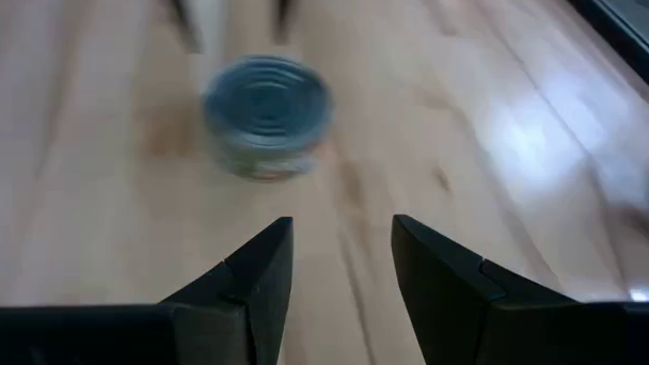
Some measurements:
[request] Estimate the camera's range to the spot at pixel (205, 327). Tell me briefly.
[reply] Maybe 4.2 cm.
[request] From where this photo was taken, how far away is the spot at pixel (586, 170)? Tell me briefly.
[reply] The camera is 28.1 cm from the spot at pixel (586, 170).
[request] How far into the scene is the spot at pixel (90, 256), counting from the camera? Tell me briefly.
[reply] Roughly 18.7 cm from the viewpoint.
[request] How far does the camera sit from the spot at pixel (2, 170)? Tell me briefly.
[reply] I'd say 20.5 cm.
[request] Work out how far the spot at pixel (278, 266) is from the camera's viewpoint. Tell me briefly.
[reply] 7.9 cm, roughly.
[request] depth of the spot at pixel (184, 205)
Tell me briefly.
[reply] Its depth is about 21.2 cm.
[request] How far does the spot at pixel (194, 213) lie from the point of view of this shot? Tell me briefly.
[reply] Estimated at 21.0 cm.
